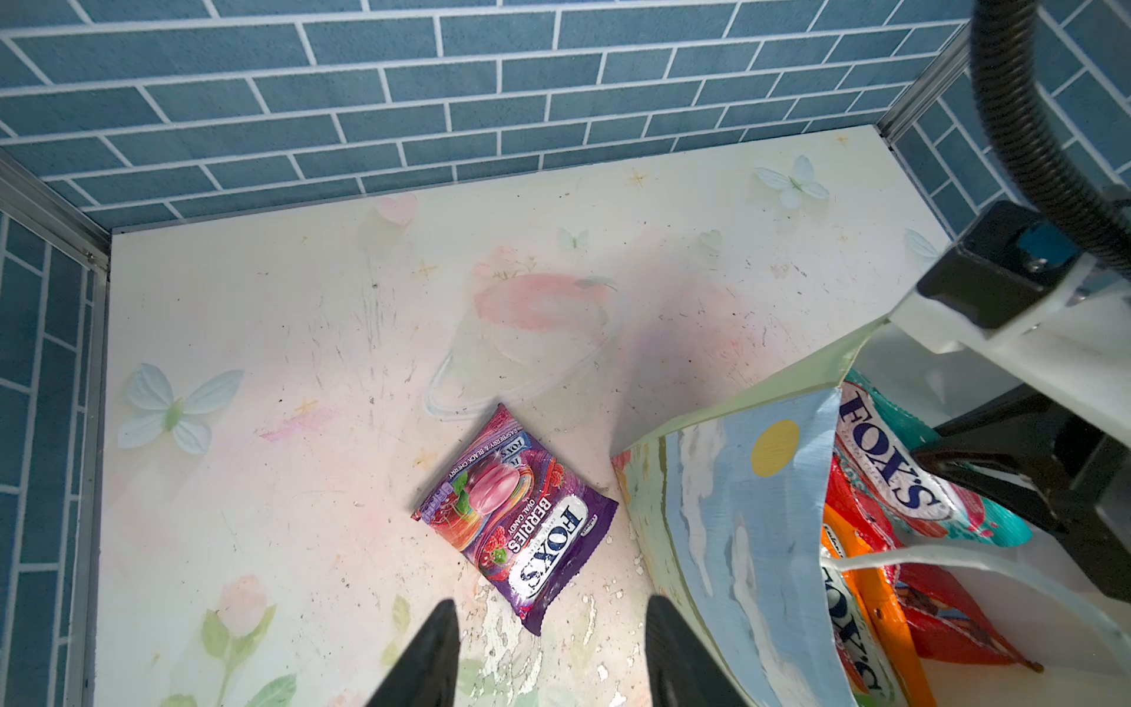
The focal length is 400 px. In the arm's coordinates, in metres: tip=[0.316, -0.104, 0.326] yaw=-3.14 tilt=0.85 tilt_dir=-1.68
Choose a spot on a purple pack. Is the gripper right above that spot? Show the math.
Purple pack: pixel (524, 519)
Where the gripper would land: (503, 572)
Offset right in the picture ≈ 0.018 m
Offset up in the picture ≈ 0.042 m
Picture right, in the arm's axes = (cos(yaw), sin(yaw)) = (cos(-3.14), sin(-3.14)) = (-1.000, -0.002)
Picture up, in the arm's axes = (-sin(yaw), cos(yaw)) = (0.002, -1.000)
Move = offset right * picture right + offset up * picture up = 0.018 * (-1.000, -0.002) + 0.042 * (0.002, -1.000) = (-0.018, -0.042) m
New position = tip + move = (0.316, -0.104) + (-0.018, -0.042) = (0.298, -0.146) m
Length of the move = sqrt((-0.018)^2 + (-0.042)^2) = 0.046 m
Lined up (within 0.02 m)? 0.046 >= 0.02, so no
